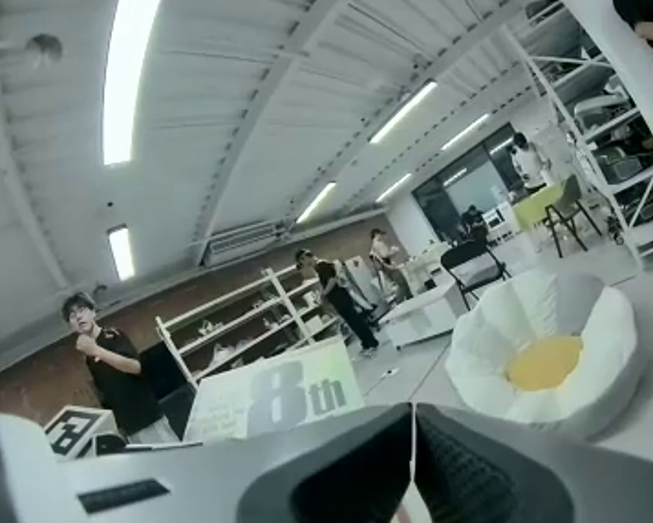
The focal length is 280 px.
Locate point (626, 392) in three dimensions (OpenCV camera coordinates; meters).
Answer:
(1.046, 0.495, 0.558)

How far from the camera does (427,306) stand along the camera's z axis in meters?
2.810

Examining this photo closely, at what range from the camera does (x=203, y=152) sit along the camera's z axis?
318.7 cm

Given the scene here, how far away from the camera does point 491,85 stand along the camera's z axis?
431.9cm

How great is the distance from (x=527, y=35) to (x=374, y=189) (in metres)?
4.542

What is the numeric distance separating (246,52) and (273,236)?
4035 millimetres

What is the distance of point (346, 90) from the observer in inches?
128.45

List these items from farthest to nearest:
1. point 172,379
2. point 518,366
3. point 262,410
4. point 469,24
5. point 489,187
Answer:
1. point 489,187
2. point 172,379
3. point 469,24
4. point 518,366
5. point 262,410

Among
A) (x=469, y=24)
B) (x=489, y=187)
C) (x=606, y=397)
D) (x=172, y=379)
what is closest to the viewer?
(x=606, y=397)

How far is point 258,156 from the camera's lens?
3.844 m

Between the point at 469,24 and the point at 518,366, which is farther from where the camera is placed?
the point at 469,24

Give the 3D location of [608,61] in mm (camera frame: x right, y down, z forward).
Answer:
(1736, -1425, 983)

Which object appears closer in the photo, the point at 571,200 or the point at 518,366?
the point at 518,366

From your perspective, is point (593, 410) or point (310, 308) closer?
point (593, 410)

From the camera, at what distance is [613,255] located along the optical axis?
1.656 metres

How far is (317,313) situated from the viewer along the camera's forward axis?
5773mm

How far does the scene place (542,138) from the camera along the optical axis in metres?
4.810

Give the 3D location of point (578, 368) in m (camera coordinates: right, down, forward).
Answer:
(0.969, 0.439, 0.751)

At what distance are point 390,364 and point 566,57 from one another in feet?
12.634

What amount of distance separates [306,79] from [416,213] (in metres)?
3.961

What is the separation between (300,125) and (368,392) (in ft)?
11.030

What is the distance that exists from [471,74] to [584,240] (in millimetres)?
3369

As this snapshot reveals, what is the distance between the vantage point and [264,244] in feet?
19.837
